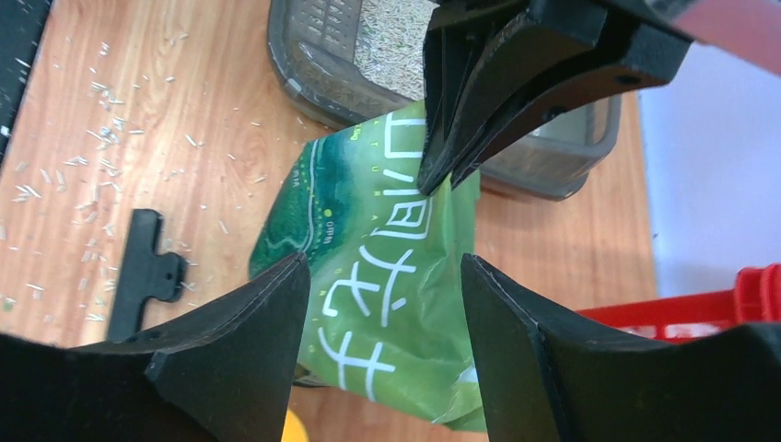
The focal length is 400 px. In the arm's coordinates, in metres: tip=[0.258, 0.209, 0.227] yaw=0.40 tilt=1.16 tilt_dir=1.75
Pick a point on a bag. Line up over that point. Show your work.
Bag: pixel (396, 268)
Going straight down, the gripper lands at: (329, 277)
Gap right in the picture ≈ 0.023 m
Gap up in the picture ≈ 0.003 m
Picture right, in the arm's axes = (cos(yaw), sin(yaw)) = (cos(0.40), sin(0.40)) = (0.921, 0.389)
Picture up, in the arm's axes = (-sin(yaw), cos(yaw)) = (-0.389, 0.921)
Move = gap right × picture right + gap up × picture up = 0.023 × (0.921, 0.389) + 0.003 × (-0.389, 0.921) = (0.020, 0.012) m
Target = tip + move = (0.258, 0.209) + (0.020, 0.012) = (0.278, 0.221) m
Length of the move = √(0.020² + 0.012²) = 0.023 m
Lined up already (within 0.02 m)? 0.023 ≥ 0.02, so no
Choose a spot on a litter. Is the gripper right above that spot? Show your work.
Litter: pixel (396, 37)
Going straight down, the gripper lands at: (329, 277)
Gap right in the picture ≈ 0.113 m
Gap up in the picture ≈ 0.277 m
Picture right, in the arm's axes = (cos(yaw), sin(yaw)) = (cos(0.40), sin(0.40)) = (0.921, 0.389)
Picture up, in the arm's axes = (-sin(yaw), cos(yaw)) = (-0.389, 0.921)
Move = gap right × picture right + gap up × picture up = 0.113 × (0.921, 0.389) + 0.277 × (-0.389, 0.921) = (-0.004, 0.299) m
Target = tip + move = (0.258, 0.209) + (-0.004, 0.299) = (0.254, 0.508) m
Length of the move = √((-0.004)² + 0.299²) = 0.299 m
Lined up (within 0.02 m)? 0.299 ≥ 0.02, so no
